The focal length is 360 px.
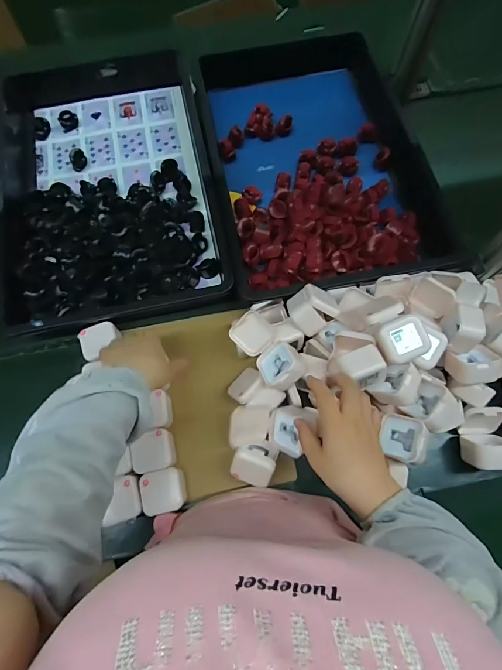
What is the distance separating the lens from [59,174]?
697 millimetres

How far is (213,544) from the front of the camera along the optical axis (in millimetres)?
230

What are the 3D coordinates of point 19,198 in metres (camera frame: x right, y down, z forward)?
(-0.417, -0.246, 0.646)

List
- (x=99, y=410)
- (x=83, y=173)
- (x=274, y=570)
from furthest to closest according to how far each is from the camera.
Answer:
(x=83, y=173) → (x=99, y=410) → (x=274, y=570)

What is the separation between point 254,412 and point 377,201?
1.473 feet

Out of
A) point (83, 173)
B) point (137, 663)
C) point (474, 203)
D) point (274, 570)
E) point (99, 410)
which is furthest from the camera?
point (83, 173)

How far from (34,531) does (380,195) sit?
0.686 meters

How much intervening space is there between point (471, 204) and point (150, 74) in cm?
66.4

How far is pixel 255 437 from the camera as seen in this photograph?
1.618 ft

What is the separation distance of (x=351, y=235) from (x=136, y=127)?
19.65 inches

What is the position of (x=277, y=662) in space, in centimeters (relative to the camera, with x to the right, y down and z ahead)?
(1.2, 15.2, 16.6)

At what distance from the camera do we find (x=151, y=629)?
0.176 metres

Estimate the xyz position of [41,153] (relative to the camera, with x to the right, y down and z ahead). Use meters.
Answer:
(-0.418, -0.363, 0.717)

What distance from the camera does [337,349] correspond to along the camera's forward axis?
50.2cm

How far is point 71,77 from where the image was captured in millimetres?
716

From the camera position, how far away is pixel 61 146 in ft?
2.359

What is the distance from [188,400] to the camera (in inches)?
22.28

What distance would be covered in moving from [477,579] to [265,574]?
22.2 centimetres

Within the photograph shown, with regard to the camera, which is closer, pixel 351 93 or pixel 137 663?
pixel 137 663

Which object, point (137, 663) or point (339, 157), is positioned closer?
point (137, 663)

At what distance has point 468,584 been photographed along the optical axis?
303 mm

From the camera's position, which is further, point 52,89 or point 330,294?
point 52,89

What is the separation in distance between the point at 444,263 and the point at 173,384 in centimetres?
45.4
